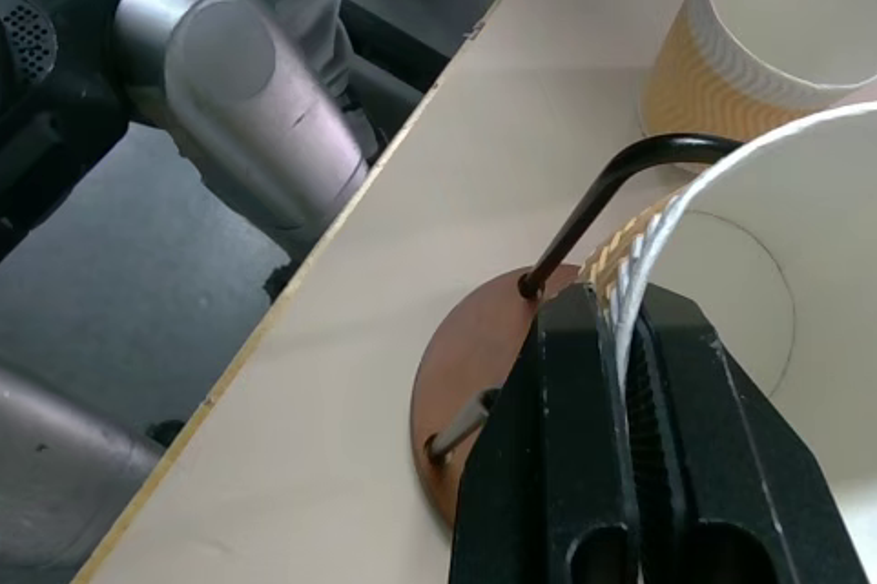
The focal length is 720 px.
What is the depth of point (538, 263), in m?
0.230
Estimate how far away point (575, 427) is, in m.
0.065
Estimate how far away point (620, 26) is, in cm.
32.3
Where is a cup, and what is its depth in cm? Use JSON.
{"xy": [786, 22], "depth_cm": 27.7}
